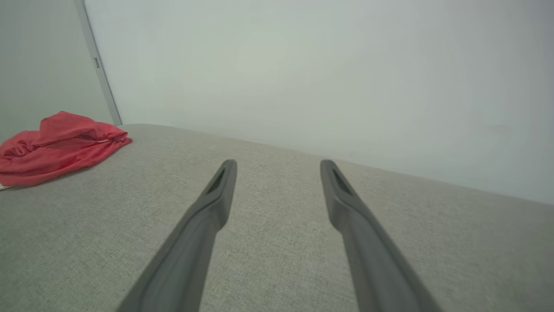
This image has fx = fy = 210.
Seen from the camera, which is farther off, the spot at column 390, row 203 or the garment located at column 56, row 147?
The more distant is the garment located at column 56, row 147.
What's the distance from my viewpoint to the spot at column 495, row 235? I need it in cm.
It's 23cm away.
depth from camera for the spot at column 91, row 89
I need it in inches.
32in, roughly.
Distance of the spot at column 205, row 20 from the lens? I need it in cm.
That's 57cm.
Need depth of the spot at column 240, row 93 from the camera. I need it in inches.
It's roughly 24in from the lens.
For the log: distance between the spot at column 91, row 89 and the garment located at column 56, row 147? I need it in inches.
The distance is about 26in.
